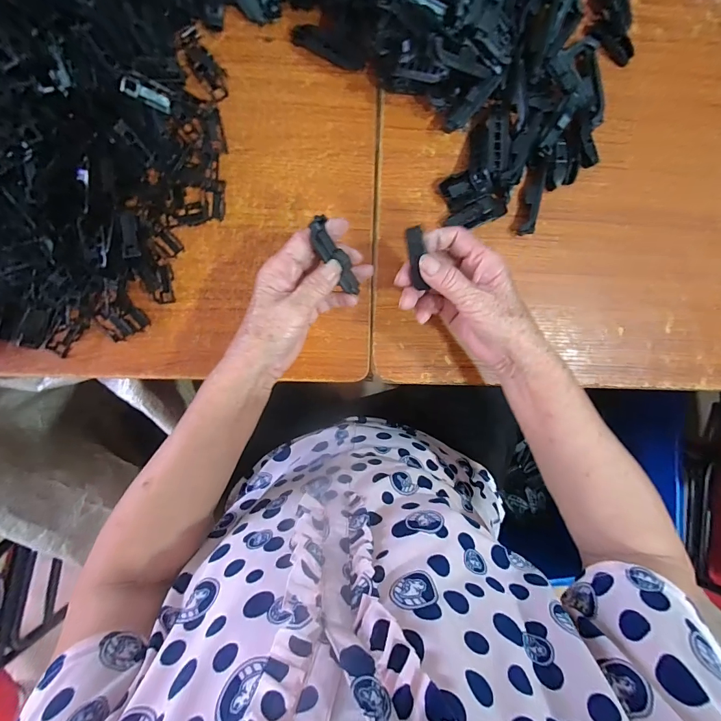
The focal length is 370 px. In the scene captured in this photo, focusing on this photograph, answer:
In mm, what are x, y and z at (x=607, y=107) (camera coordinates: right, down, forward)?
(259, -265, 393)

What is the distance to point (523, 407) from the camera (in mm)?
331

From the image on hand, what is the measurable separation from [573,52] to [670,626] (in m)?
0.499

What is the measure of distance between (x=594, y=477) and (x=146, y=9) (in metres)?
0.555

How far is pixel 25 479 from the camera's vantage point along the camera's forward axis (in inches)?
18.31

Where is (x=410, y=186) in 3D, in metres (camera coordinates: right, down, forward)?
(0.052, -0.179, 0.386)

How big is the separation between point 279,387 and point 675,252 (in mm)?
618

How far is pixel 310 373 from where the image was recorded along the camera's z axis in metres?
0.391

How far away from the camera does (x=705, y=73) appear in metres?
0.396

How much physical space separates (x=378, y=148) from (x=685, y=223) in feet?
1.132

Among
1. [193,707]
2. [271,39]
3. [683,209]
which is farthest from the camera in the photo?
[683,209]

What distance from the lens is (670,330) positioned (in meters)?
0.418

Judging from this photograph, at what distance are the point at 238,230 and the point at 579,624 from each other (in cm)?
43.3

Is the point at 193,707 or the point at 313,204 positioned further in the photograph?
the point at 313,204

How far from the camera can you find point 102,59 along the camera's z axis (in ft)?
1.029

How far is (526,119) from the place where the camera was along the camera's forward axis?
36.8 cm

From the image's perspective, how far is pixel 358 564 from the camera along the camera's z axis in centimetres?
25.2

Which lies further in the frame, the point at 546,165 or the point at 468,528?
the point at 546,165

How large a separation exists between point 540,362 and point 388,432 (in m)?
0.216

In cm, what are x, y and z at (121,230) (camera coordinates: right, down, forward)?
(-21.9, -11.9, 34.4)

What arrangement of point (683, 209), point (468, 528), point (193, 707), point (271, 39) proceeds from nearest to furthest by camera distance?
1. point (193, 707)
2. point (468, 528)
3. point (271, 39)
4. point (683, 209)

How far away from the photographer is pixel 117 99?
0.327m
